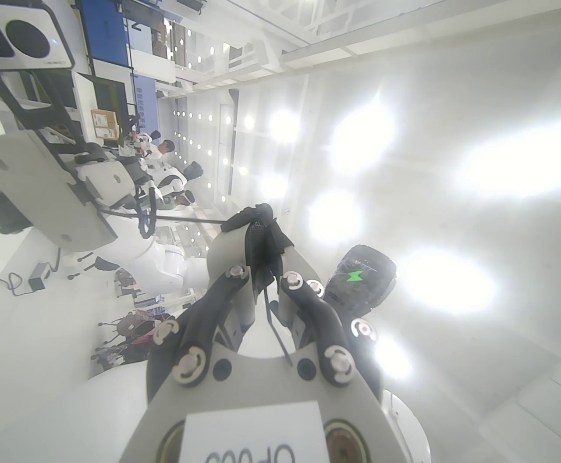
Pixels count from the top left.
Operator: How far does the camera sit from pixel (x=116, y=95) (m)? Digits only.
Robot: 2.17
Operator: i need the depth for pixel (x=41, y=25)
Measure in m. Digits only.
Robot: 0.12
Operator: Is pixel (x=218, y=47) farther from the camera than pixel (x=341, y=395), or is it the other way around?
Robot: pixel (x=218, y=47)
